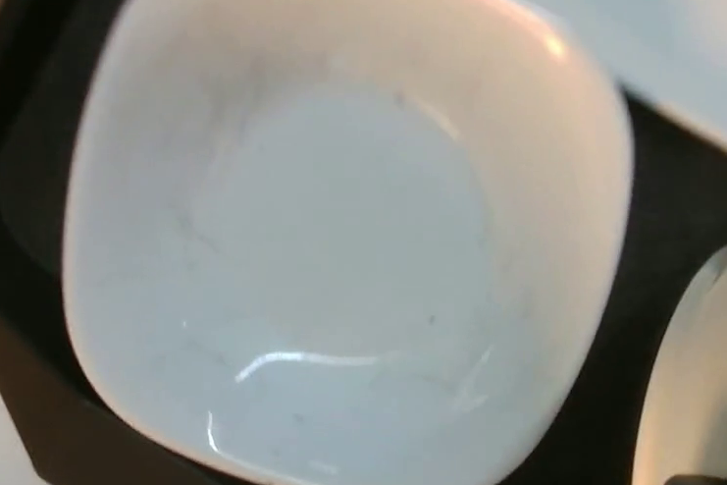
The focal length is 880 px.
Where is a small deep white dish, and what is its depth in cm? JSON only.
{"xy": [345, 219], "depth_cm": 22.9}
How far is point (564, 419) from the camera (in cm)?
24.3
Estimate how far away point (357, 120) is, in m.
0.22
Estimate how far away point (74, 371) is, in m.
0.23
